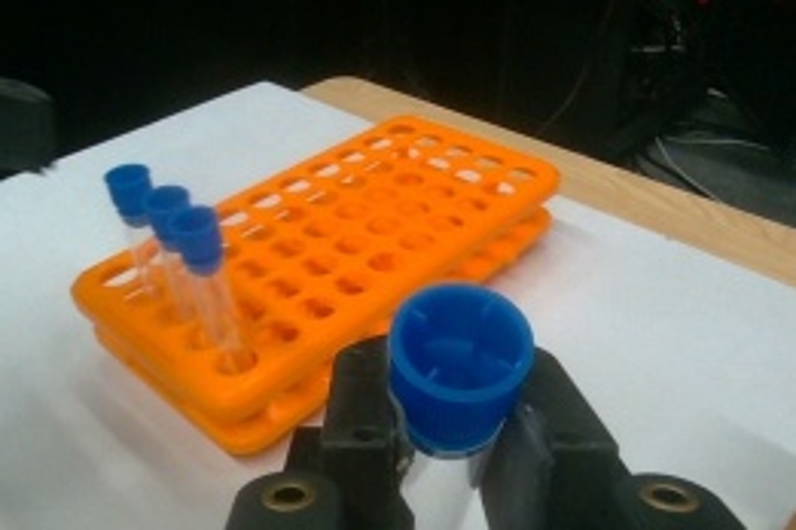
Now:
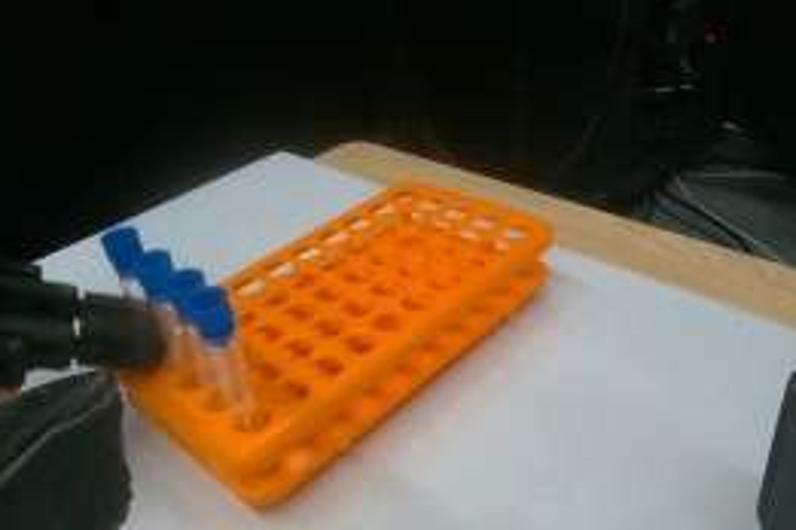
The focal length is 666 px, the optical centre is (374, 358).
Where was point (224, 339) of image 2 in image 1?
[209, 268]
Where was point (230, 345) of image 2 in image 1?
[215, 277]
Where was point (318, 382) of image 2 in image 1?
[308, 324]
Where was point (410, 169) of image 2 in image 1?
[400, 107]
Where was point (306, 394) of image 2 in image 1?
[294, 336]
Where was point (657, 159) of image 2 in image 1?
[642, 121]
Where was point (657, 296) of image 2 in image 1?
[662, 252]
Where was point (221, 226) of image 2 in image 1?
[198, 156]
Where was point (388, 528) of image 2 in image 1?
hidden
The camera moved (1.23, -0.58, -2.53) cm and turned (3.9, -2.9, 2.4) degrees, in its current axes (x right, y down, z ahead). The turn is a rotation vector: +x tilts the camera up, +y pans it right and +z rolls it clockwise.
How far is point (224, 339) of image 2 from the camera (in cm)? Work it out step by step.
In image 1: (209, 268)
Lens distortion: small
Without the rotation = (209, 268) rotated by (-3.9, 2.9, -2.4) degrees = (243, 321)
Shift in x = 243 - 224 = 19 px
Pixels from centre = 243 - 374 = -131 px
Depth = (focal length · move right - pixels from centre · move ahead) / shift = (666 · 1.23 - (-131) · (-2.53)) / 19 = (819.18 - 331.43) / 19 = 487.75 / 19 = 25.7 cm
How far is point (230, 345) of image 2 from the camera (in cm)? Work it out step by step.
In image 1: (215, 277)
Lens distortion: small
Without the rotation = (215, 277) rotated by (-3.9, 2.9, -2.4) degrees = (249, 329)
Shift in x = 249 - 230 = 19 px
Pixels from centre = 249 - 374 = -125 px
Depth = (focal length · move right - pixels from centre · move ahead) / shift = (666 · 1.23 - (-125) · (-2.53)) / 19 = (819.18 - 316.25) / 19 = 502.93 / 19 = 26.5 cm
